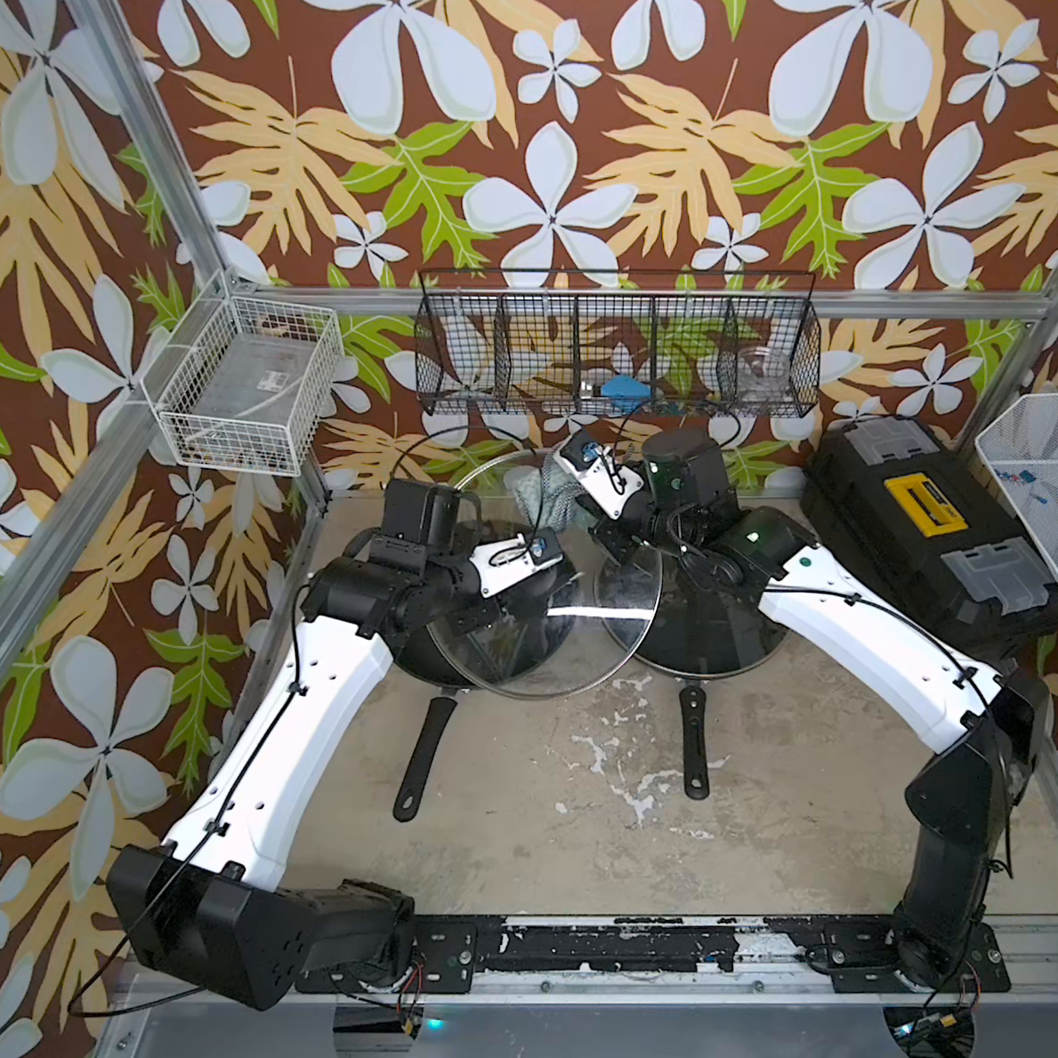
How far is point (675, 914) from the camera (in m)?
0.794
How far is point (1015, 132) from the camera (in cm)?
80.0
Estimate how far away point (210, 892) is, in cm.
38.4
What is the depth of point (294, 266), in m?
0.931
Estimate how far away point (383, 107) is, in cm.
77.6
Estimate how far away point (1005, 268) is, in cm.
93.1
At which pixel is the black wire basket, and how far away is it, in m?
(703, 343), 0.989 m
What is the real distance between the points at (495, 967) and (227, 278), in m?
0.962
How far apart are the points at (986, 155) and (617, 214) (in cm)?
46.8
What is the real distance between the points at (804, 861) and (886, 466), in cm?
60.3
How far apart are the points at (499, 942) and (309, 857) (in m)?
0.266
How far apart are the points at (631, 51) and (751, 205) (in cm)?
23.6
